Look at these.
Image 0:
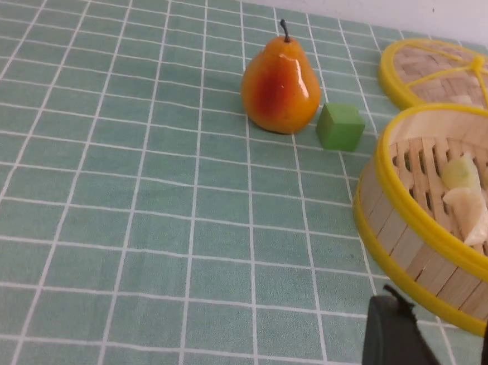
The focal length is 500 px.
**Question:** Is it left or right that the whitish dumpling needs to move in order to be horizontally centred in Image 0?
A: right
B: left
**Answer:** B

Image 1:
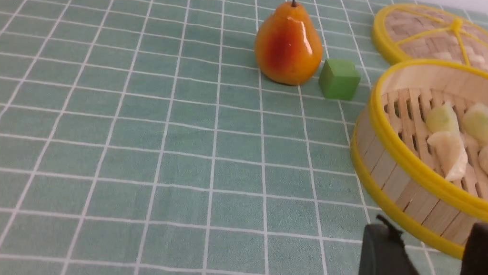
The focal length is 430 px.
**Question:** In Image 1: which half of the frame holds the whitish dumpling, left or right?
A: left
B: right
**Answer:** B

